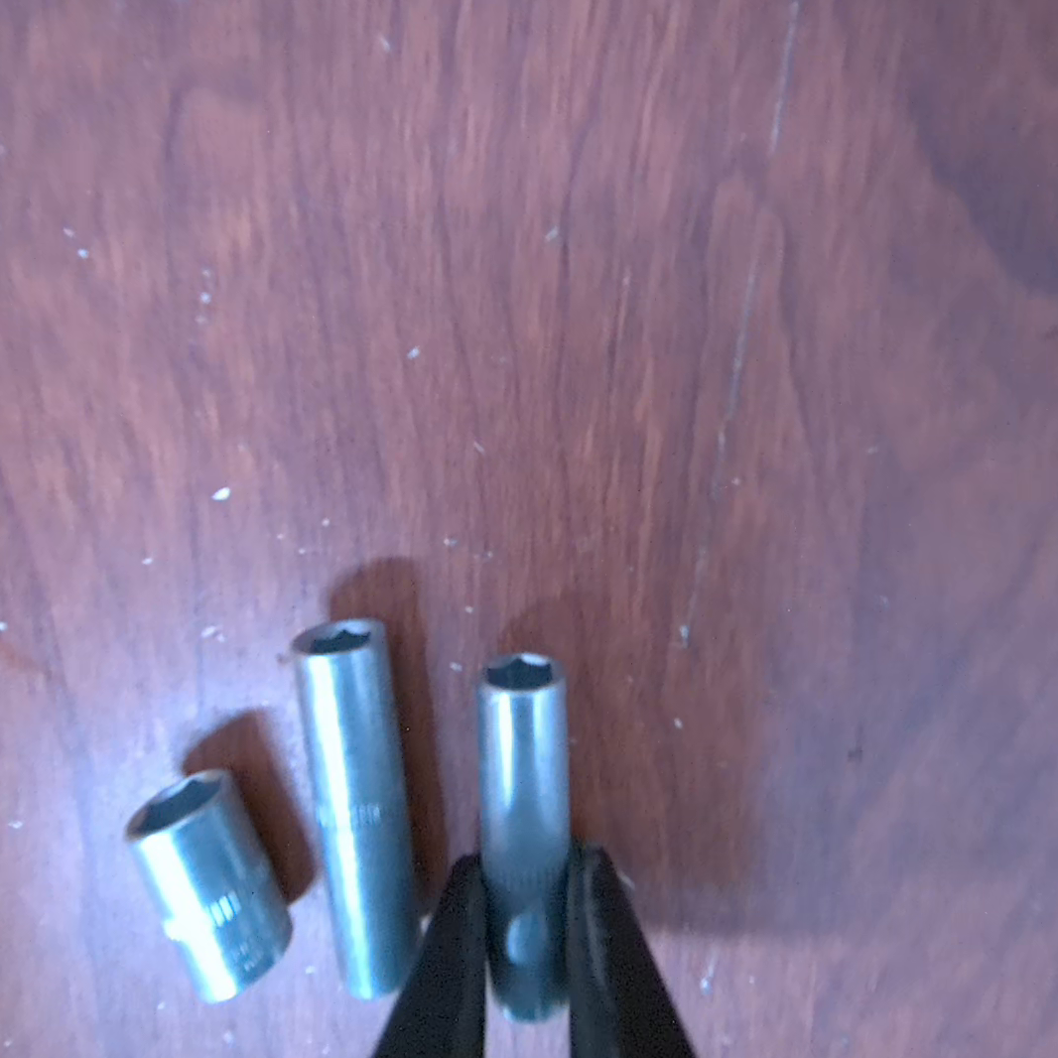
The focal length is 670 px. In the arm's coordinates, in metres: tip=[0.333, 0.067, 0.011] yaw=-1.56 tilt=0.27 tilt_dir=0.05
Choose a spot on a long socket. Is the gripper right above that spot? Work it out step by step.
Long socket: pixel (341, 654)
Spot straight below the gripper: (546, 896)
Gap right in the image: about -0.024 m
Gap up in the image: about 0.037 m
Image right, in the arm's axes = (cos(yaw), sin(yaw)) = (cos(-1.56), sin(-1.56)) = (0.011, -1.000)
Image up, in the arm's axes = (-sin(yaw), cos(yaw)) = (1.000, 0.011)
Move = gap right * image right + gap up * image up = -0.024 * (0.011, -1.000) + 0.037 * (1.000, 0.011) = (0.037, 0.024) m
New position = tip + move = (0.333, 0.067) + (0.037, 0.024) = (0.370, 0.091) m
Length of the move = sqrt(0.037^2 + 0.024^2) = 0.044 m
Lined up (within 0.02 m)? 0.044 >= 0.02, so no
